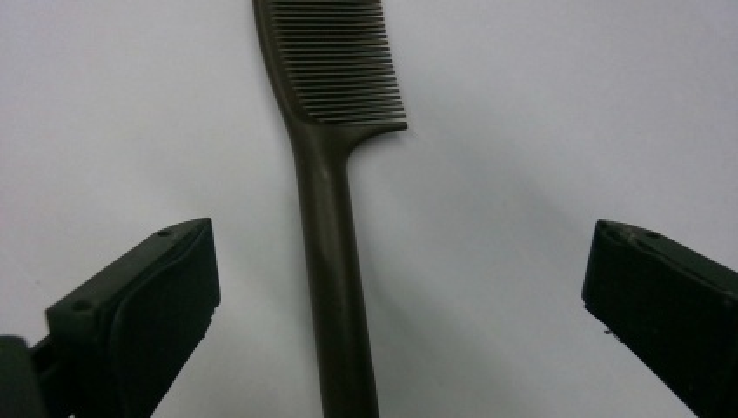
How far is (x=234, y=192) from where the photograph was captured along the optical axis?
0.462ft

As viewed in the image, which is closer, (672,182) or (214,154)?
(214,154)

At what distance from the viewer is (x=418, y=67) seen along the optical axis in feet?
0.51

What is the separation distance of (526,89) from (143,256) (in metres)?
0.16

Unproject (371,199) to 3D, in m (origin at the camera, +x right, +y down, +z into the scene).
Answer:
(0.001, -0.004, 0.147)

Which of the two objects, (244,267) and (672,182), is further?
(672,182)

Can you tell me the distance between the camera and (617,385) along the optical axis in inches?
5.98

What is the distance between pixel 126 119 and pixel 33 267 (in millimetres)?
60

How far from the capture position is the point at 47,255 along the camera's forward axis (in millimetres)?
130

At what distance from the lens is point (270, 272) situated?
139mm

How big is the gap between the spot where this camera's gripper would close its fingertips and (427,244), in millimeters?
39

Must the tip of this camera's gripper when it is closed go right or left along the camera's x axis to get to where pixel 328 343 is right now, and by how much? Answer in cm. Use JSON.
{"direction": "left", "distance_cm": 2.2}

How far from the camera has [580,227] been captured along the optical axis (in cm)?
15.8

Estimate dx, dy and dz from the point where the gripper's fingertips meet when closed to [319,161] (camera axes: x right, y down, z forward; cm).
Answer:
(-2.7, -2.4, 2.7)

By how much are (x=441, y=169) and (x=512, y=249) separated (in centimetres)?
4.3

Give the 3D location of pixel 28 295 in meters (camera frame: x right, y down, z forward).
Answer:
(-0.116, 0.029, 0.128)

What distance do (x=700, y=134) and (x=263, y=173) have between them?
0.20 metres

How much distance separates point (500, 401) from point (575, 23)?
16.5 cm

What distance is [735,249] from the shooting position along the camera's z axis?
0.17 meters

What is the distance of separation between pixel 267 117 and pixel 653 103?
171 mm

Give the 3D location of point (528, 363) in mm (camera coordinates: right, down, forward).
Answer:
(63, 61, 148)

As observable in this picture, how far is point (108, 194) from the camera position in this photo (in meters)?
0.14

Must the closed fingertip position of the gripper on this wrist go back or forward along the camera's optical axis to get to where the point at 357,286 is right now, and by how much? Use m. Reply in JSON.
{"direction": "forward", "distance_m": 0.022}

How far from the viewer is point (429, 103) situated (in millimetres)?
155

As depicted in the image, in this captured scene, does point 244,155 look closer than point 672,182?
Yes
